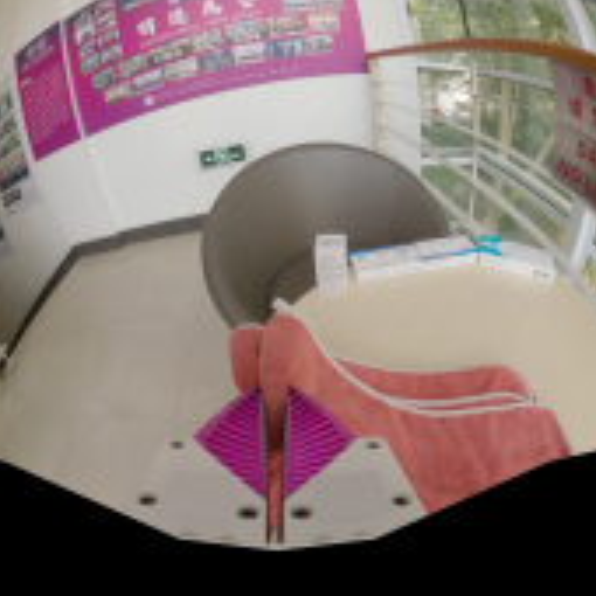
Query: Say the depth of the spot at (163,85).
(A) 3.4 ft (B) 5.3 ft
Result: (B) 5.3 ft
Query: Need to know the nearer one: the spot at (331,50) or the spot at (106,432).
(A) the spot at (106,432) (B) the spot at (331,50)
Result: (A) the spot at (106,432)
Query: Please report the distance between the lens and the spot at (156,275).
(A) 13.6 ft (B) 6.5 ft
Result: (B) 6.5 ft
Query: Checking: how far is the spot at (233,47) from my camera right now?
(A) 3.1 ft (B) 4.9 ft
Result: (B) 4.9 ft
Query: What's the distance from my viewpoint to the spot at (194,310)?
(A) 11.8 ft (B) 2.5 ft (C) 5.4 ft (D) 1.1 ft
Result: (C) 5.4 ft
Query: Give me the depth of the spot at (85,75).
(A) 4.6 ft (B) 3.3 ft
Result: (A) 4.6 ft
